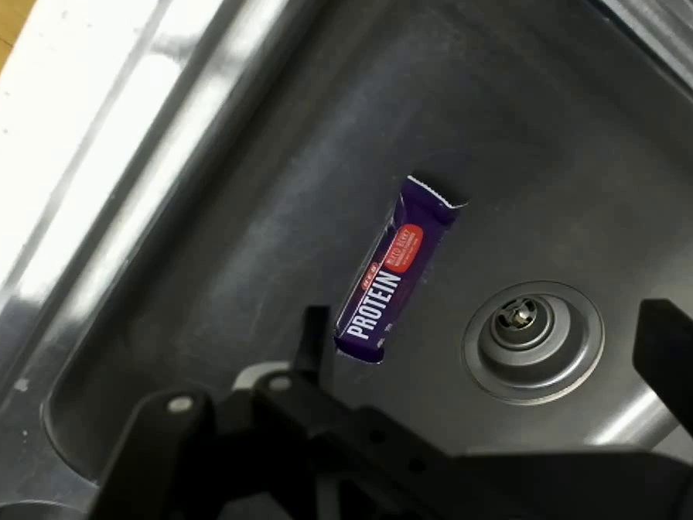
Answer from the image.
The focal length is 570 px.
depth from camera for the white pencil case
This image doesn't seem to have a white pencil case in it.

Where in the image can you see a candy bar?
column 393, row 274

